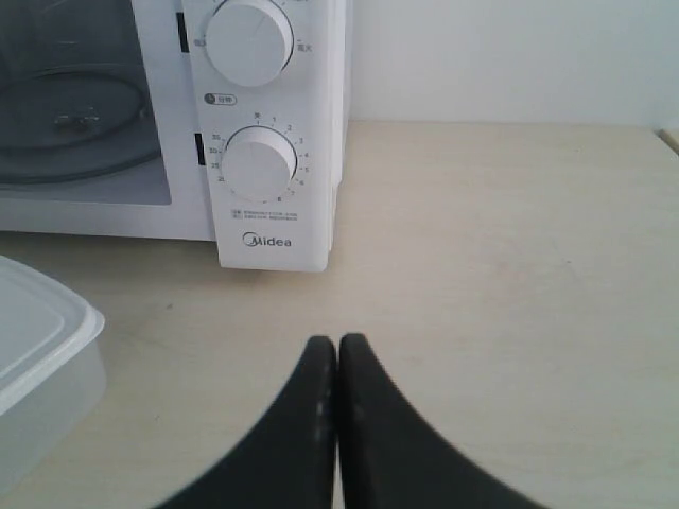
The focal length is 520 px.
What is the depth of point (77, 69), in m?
0.637
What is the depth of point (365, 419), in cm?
8.2
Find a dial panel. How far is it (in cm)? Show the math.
Location: (260, 159)
Endpoints: (242, 196), (274, 132)
Apparent size = √((274 − 242)² + (196 − 132)²) = 72 px
Physical size ≈ 4.8 cm
Distance = focal length × physical size / apparent size = 520 × 4.8 / 72 = 34.7 cm
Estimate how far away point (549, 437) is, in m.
0.305
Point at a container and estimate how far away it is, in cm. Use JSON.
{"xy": [37, 355], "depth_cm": 27.2}
